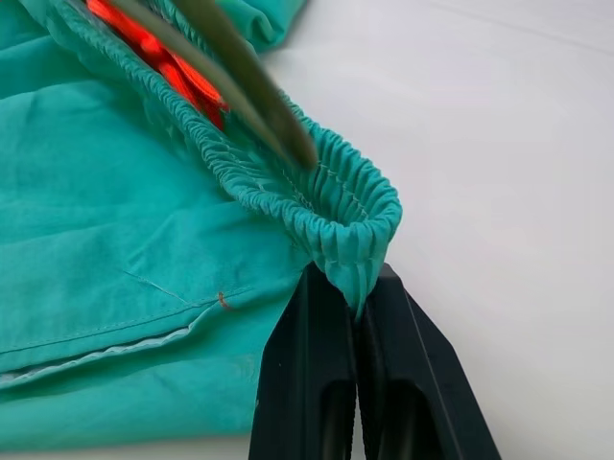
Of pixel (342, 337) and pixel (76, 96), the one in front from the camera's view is pixel (342, 337).
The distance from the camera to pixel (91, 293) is 4.8in.
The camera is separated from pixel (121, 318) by 4.5in.
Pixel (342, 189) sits 3.5in from the camera.
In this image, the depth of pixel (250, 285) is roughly 4.5in.
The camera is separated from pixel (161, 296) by 4.6in.
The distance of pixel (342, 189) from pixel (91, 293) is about 3.5in.
